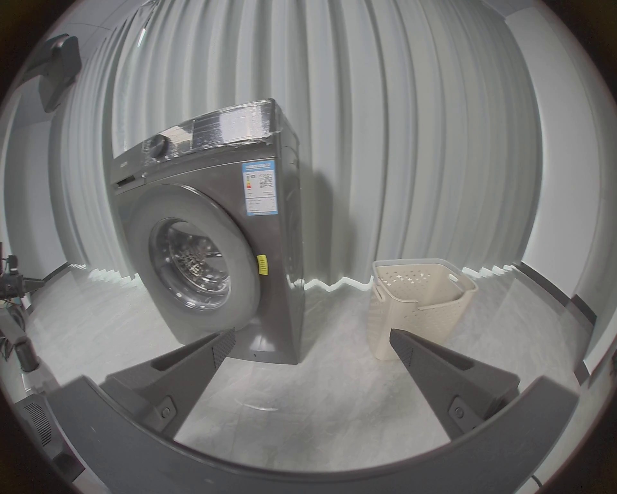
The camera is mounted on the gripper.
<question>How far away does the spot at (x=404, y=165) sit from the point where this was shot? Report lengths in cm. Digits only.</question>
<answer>77.8</answer>
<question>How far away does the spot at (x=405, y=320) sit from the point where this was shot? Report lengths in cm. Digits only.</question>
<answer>46.3</answer>
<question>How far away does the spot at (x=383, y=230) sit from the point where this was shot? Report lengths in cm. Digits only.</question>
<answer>94.8</answer>
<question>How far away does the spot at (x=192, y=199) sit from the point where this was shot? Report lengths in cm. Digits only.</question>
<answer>33.8</answer>
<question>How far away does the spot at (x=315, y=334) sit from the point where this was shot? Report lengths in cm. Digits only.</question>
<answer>73.0</answer>
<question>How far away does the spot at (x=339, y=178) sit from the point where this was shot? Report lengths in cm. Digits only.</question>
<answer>82.8</answer>
